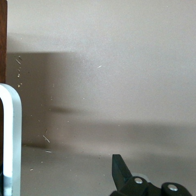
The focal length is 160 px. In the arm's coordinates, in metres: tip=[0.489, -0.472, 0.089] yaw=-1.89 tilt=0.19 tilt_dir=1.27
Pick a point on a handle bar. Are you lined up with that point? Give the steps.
Handle bar: at (10, 134)
Going straight down, the gripper lands at: (81, 131)
Error right in the picture ~ -0.026 m
Error up in the picture ~ 0.043 m
Picture right, in the arm's axes = (cos(yaw), sin(yaw)) = (cos(-1.89), sin(-1.89)) = (-0.314, -0.949)
Picture up, in the arm's axes = (-sin(yaw), cos(yaw)) = (0.949, -0.314)
Move = error right * picture right + error up * picture up = -0.026 * (-0.314, -0.949) + 0.043 * (0.949, -0.314) = (0.049, 0.011) m
New position = tip + move = (0.489, -0.472) + (0.049, 0.011) = (0.538, -0.461) m
Length of the move = sqrt(0.049**2 + 0.011**2) = 0.050 m
Lined up (within 0.02 m)? 0.050 >= 0.02, so no
